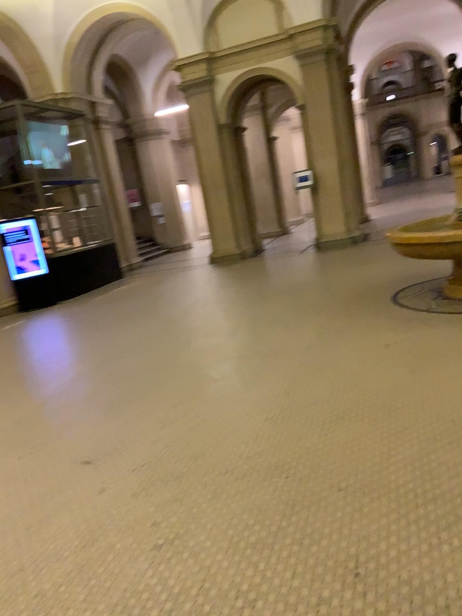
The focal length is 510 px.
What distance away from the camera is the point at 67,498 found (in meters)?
2.83

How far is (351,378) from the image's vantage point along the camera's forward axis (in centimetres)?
383

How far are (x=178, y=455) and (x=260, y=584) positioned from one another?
1216mm

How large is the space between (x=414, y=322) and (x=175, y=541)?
3.33m

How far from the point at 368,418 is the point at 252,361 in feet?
5.30

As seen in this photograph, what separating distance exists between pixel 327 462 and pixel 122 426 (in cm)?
160

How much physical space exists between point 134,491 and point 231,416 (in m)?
0.95

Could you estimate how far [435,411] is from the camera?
3078 mm

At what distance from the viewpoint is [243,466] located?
2828 mm

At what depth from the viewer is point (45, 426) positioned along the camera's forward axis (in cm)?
391

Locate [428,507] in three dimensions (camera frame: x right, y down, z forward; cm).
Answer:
(86, 90, 221)

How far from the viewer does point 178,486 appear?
2.74 meters

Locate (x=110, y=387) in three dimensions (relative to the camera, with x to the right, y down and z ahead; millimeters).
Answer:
(-1059, 766, 4539)

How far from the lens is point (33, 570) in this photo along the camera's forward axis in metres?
2.28

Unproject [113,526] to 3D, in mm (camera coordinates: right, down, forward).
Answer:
(-569, 1099, 2488)

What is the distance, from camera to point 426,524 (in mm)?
2115

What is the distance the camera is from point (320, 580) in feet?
6.33
